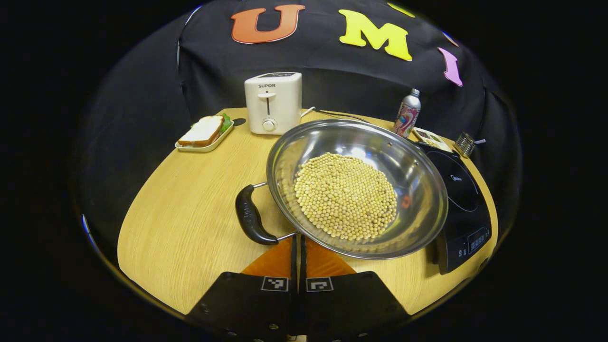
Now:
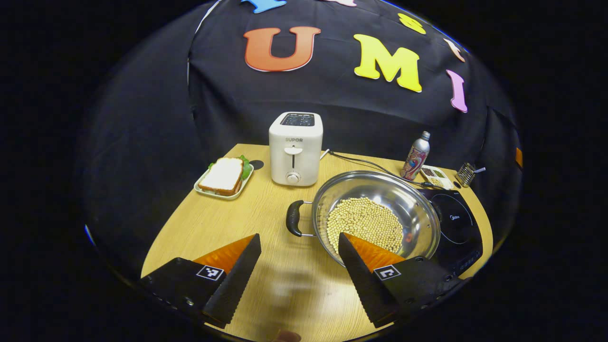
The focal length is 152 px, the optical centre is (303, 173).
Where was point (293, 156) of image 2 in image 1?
[267, 101]
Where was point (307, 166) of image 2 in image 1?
[283, 112]
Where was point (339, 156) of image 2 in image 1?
[325, 113]
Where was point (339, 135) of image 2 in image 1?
[325, 95]
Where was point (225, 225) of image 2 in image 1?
[197, 175]
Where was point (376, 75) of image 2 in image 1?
[362, 43]
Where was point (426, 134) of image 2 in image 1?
[416, 91]
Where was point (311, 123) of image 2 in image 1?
[289, 75]
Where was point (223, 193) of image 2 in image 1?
[199, 145]
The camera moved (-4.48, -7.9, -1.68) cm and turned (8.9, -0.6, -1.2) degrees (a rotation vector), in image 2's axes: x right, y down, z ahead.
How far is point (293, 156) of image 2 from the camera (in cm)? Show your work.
Match in image 1: (267, 101)
Lens distortion: too large to triangulate
Depth by eye ≈ 30.2 cm
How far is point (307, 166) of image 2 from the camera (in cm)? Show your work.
Match in image 1: (283, 112)
Lens distortion: too large to triangulate
Depth by eye ≈ 32.0 cm
